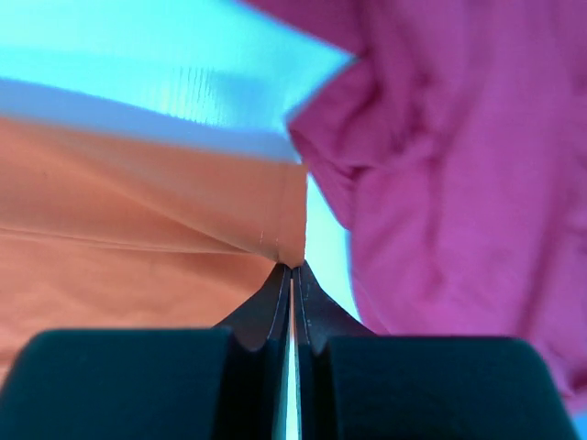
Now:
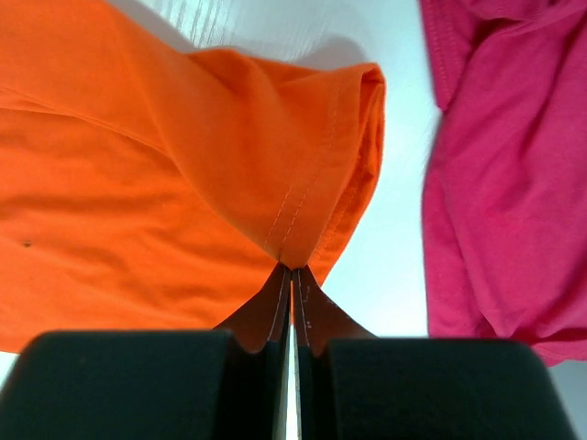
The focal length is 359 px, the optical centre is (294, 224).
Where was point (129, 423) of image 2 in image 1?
on the gripper
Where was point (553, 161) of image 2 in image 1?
[460, 257]
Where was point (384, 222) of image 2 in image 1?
hidden
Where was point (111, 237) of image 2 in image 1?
hidden
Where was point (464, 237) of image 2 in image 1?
[397, 331]
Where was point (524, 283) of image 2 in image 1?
hidden
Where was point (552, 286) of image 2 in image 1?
hidden
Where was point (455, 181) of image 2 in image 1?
[374, 285]
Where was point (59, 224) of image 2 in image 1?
hidden
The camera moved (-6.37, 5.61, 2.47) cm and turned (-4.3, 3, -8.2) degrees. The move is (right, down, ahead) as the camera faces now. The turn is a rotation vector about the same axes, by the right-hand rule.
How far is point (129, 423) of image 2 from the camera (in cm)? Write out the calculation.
Same point in image 1: it moves with the camera, so can't triangulate
Estimated depth: about 2.9 cm
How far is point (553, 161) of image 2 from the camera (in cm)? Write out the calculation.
Same point in image 1: (460, 257)
Lens distortion: small
Corrected for the turn = (460, 257) rotated by (4.3, -3, 8.2) degrees = (433, 251)
Shift in x = 433 - 553 = -120 px
Pixels from centre = 433 - 294 = 139 px
Depth = (focal length * move right - pixels from centre * move ahead) / shift = (359 * (-6.37) - 139 * 2.47) / (-120) = (-2286.83 - 343.33) / (-120) = -2630.16 / (-120) = 21.9 cm
